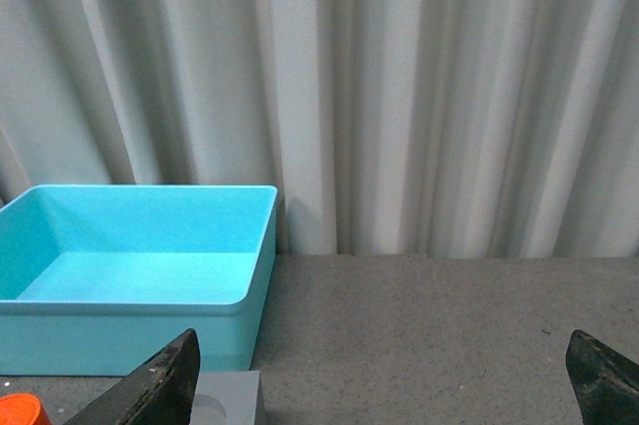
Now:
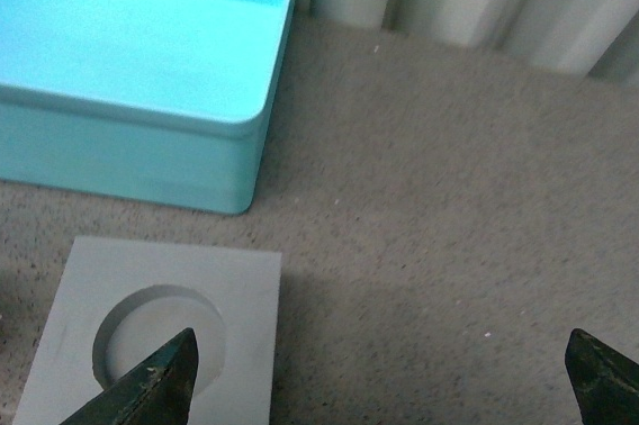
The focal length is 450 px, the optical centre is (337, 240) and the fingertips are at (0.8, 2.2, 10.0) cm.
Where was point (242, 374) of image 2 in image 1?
out of view
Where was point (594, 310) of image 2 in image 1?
[509, 407]
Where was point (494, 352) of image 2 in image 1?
out of view
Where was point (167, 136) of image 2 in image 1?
[191, 319]
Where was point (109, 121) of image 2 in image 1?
[157, 314]
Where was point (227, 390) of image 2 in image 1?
out of view
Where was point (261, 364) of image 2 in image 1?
out of view
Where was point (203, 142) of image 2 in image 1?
[213, 320]
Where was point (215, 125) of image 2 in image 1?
[217, 307]
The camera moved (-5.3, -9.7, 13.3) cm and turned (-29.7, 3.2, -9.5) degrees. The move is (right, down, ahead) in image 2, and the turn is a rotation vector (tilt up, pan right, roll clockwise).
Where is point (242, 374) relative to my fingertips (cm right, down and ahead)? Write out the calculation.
In image 1: out of view, so can't triangulate
Estimated depth ≈ 17.1 cm
Right of the camera = (x − centre x) × depth ÷ focal length = (242 − 337) × 17.1 ÷ 450 = -3.6 cm
Down from the camera = (y − centre y) × depth ÷ focal length = (374 − 240) × 17.1 ÷ 450 = 5.1 cm
From the fingertips = (right, down, depth) − fingertips = (-3.6, 5.1, 17.1) − (0.8, 2.2, 10.0) = (-4.4, 2.9, 7.1) cm
If I closed now, would that point be between the fingertips? no
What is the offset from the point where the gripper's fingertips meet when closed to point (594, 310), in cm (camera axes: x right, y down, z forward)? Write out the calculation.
In image 1: (509, 407)
Lens distortion: small
With the camera's turn undone = (509, 407) rotated by (29.7, -3.2, 9.5) degrees = (462, 188)
Shift in x = 462 − 594 = -132 px
Pixels from centre = 462 − 337 = 125 px
Depth = (focal length × move right − pixels from centre × move ahead) ÷ shift = (450 × (-5.3) − 125 × 13.3) ÷ (-132) = (-2385 − 1662.5) ÷ (-132) = -4047.5 ÷ (-132) = 30.7 cm
Right of the camera ≈ 17.8 cm
Down from the camera ≈ 4.9 cm
From the fingertips = (right, down, depth) − fingertips = (17.8, 4.9, 30.7) − (0.8, 2.2, 10.0) = (17.0, 2.7, 20.7) cm
If I closed now, would that point be between the fingertips? no
